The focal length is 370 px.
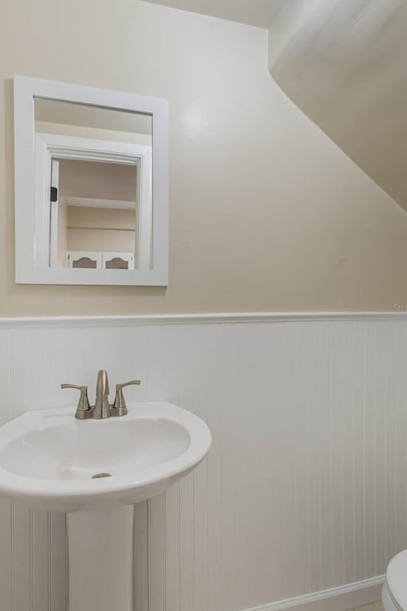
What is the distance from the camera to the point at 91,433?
42.8 inches

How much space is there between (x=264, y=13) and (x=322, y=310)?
44.2 inches

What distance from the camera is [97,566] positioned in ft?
3.11

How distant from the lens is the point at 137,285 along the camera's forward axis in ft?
4.12

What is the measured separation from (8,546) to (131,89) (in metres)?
1.54

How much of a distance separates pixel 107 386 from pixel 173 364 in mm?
271

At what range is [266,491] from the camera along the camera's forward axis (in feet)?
4.63

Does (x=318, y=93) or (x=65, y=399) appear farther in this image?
(x=318, y=93)

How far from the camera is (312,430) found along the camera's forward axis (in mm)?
1488

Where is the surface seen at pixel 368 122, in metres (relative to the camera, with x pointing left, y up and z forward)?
(-0.61, 0.68, 1.41)

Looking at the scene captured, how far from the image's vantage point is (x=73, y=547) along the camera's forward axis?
38.0 inches

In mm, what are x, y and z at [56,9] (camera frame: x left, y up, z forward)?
(477, 959, 1171)

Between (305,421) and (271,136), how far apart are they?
1.13 meters

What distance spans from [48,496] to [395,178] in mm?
1635

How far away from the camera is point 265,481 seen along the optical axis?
141cm

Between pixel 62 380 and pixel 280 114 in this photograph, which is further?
pixel 280 114

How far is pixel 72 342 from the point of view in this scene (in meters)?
1.19

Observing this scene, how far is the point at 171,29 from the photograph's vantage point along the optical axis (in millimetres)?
1300

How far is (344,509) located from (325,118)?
158 cm

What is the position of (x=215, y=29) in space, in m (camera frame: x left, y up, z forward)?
(-0.04, 1.02, 1.36)
